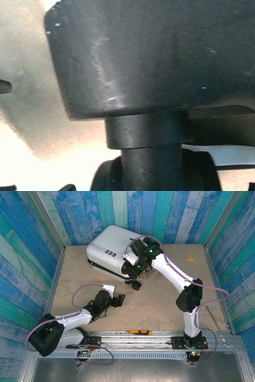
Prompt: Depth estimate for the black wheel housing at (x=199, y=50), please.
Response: Looks like 5.5 cm.

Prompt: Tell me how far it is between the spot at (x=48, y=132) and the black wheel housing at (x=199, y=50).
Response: Close to 26.5 cm.

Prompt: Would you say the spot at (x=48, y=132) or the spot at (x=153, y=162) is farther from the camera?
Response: The spot at (x=48, y=132), I'd say.

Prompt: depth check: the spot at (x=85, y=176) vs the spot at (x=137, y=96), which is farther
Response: The spot at (x=85, y=176) sits farther back.

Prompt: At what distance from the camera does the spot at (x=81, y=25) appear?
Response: The camera is 6.2 cm from the spot at (x=81, y=25).

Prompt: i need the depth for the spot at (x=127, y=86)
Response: 6.0 cm.

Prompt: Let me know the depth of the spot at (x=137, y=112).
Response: I'd estimate 6.1 cm.

